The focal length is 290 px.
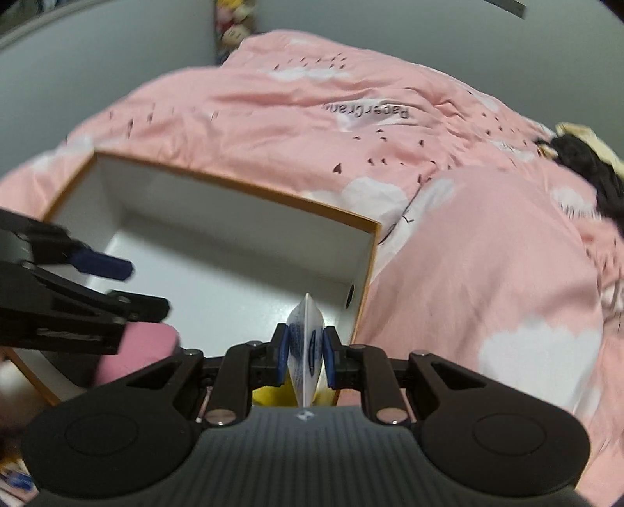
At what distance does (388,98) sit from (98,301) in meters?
0.564

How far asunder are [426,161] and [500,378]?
36.8 cm

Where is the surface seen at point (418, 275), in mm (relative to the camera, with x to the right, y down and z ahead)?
(91, 10, 226)

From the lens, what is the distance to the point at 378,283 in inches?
10.61

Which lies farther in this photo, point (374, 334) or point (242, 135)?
point (242, 135)

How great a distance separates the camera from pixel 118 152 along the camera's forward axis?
22.8 cm

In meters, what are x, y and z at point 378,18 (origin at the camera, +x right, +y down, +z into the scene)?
(0.410, -1.392, 1.190)

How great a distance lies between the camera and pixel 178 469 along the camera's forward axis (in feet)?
0.124

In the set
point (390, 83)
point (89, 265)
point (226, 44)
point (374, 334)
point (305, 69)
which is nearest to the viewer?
point (89, 265)

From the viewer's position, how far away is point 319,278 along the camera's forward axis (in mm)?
303

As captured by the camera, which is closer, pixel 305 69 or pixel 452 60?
pixel 305 69

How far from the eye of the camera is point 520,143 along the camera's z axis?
1.775ft

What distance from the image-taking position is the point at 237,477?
3.7 centimetres

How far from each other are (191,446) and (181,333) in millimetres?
246

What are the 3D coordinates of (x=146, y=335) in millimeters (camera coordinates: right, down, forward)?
(-152, 70, 243)

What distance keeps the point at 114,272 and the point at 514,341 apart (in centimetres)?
29.0

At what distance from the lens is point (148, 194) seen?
0.273 metres

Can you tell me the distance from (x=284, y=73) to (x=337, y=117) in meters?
0.204

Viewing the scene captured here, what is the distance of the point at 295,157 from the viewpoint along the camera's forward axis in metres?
0.339

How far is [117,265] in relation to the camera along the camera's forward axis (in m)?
0.196

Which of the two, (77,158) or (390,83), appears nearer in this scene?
(77,158)

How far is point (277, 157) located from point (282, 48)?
0.668m

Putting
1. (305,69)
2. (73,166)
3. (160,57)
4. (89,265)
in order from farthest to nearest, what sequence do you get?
(160,57)
(305,69)
(73,166)
(89,265)
